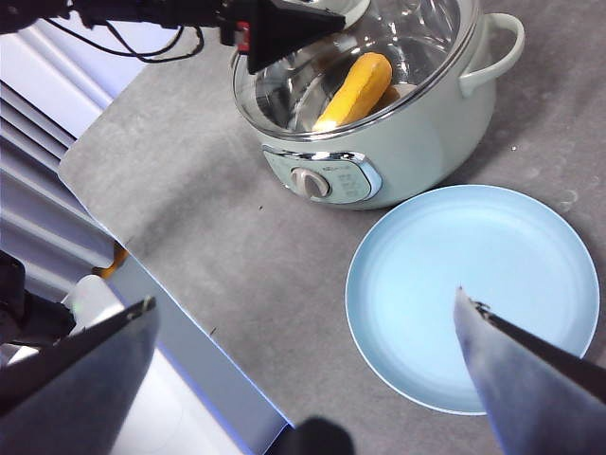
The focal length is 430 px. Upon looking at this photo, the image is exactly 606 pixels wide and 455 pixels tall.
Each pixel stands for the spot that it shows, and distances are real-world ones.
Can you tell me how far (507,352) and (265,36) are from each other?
344mm

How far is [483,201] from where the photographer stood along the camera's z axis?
397 mm

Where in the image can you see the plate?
(473, 295)

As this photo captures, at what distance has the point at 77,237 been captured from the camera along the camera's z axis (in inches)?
62.12

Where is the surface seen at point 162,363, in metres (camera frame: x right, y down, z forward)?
(-0.168, 0.156, 0.486)

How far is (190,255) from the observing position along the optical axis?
21.29 inches

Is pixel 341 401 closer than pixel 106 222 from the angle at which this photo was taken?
Yes

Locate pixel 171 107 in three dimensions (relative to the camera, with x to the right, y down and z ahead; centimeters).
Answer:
(-23.6, -20.2, 72.8)

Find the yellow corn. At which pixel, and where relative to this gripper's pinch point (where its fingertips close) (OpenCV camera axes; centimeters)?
(355, 91), offset (4.6, -16.4, 30.5)

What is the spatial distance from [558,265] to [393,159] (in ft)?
0.53

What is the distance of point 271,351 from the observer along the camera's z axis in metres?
0.43

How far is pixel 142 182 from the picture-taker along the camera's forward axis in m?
0.66

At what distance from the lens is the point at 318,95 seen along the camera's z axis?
50.0 cm

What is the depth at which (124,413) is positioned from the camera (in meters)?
0.11

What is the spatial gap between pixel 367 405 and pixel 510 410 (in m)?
0.29

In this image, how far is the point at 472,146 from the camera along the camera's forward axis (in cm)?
41.2

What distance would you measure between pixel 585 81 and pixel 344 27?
25.1cm

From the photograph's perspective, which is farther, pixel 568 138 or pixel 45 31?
pixel 45 31

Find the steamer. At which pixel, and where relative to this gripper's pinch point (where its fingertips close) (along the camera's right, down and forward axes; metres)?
[406,152], offset (0.083, -0.090, 0.233)

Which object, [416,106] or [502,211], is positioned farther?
[502,211]
